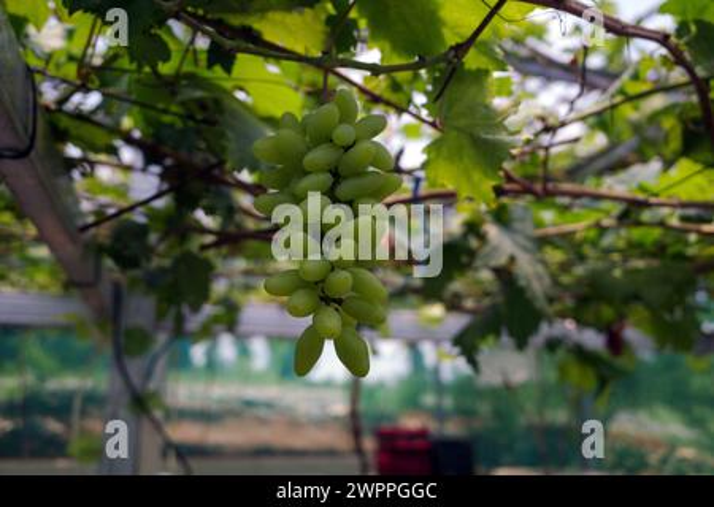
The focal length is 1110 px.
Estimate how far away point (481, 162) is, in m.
1.04
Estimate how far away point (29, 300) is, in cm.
249.5
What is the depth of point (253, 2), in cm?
92.4
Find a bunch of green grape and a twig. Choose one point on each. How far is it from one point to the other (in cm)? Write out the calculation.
Bunch of green grape: at (337, 181), depth ≈ 82.0 cm
Twig: at (129, 379), depth ≈ 190.6 cm
Gap in the image plane ≈ 46.1 cm
Depth gap = 190.6 − 82.0 = 108.6 cm
Straight-line distance = √(gap in the image plane² + depth gap²) = √(46.1² + 108.6²) = 118.0 cm
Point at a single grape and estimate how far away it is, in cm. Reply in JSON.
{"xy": [308, 350], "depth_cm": 77.2}
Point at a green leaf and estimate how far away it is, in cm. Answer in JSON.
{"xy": [468, 140], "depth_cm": 103.1}
